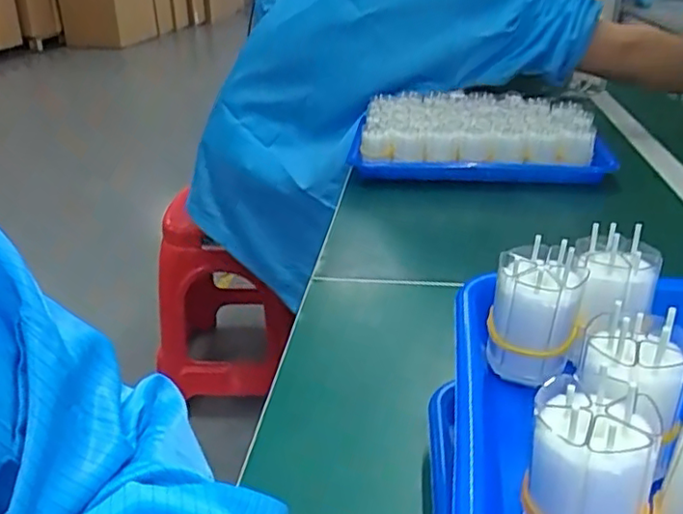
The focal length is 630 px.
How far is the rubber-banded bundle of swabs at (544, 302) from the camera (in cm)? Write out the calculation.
Endpoints: (540, 235), (511, 382)
Physical size ≈ 7.4 cm
Size in the image = sqrt((540 - 511)^2 + (382 - 235)^2) = 150 px
Depth = focal length * physical size / size in the image = 630 * 7.4 / 150 = 31.1 cm
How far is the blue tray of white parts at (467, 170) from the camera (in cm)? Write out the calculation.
Endpoints: (351, 146), (617, 170)
Physical size ≈ 36.0 cm
Size in the image = sqrt((617 - 351)^2 + (170 - 146)^2) = 267 px
Depth = focal length * physical size / size in the image = 630 * 36.0 / 267 = 84.9 cm
